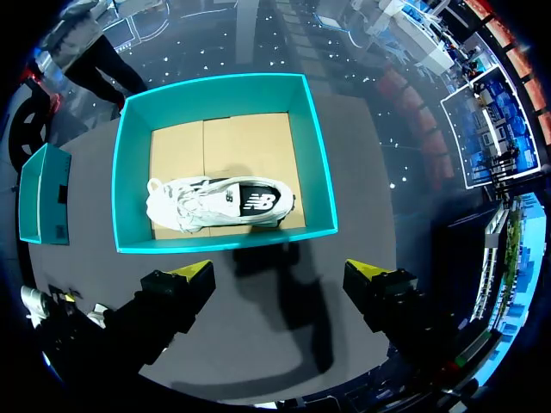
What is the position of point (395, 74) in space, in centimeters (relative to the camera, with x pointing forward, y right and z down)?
(61.9, 58.3, -62.3)

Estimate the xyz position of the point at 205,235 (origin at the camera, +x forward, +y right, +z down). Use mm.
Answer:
(356, -156, 78)

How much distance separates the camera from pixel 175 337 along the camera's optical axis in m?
0.307

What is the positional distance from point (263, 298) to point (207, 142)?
14.84 inches

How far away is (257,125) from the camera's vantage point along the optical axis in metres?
0.411

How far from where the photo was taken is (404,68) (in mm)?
658

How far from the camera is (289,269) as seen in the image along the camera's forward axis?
1.267 ft

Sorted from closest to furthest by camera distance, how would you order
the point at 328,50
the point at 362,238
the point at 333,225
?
the point at 333,225 → the point at 362,238 → the point at 328,50

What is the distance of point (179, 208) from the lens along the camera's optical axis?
285 millimetres

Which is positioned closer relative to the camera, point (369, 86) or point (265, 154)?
point (265, 154)

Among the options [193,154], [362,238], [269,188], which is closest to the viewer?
[269,188]

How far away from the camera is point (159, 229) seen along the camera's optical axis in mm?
342

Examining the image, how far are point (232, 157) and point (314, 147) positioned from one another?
0.619 feet

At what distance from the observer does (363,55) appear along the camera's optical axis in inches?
22.84

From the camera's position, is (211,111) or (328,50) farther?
(328,50)

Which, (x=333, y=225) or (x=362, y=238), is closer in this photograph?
(x=333, y=225)

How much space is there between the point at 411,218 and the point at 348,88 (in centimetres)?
52.0

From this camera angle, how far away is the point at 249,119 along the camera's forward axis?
409 millimetres

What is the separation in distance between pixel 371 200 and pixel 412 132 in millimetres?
435

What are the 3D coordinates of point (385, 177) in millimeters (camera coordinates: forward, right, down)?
(471, 310, -61)

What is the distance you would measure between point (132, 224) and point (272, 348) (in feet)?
1.413

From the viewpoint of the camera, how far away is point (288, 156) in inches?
16.36

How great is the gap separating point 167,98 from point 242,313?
49.3 cm
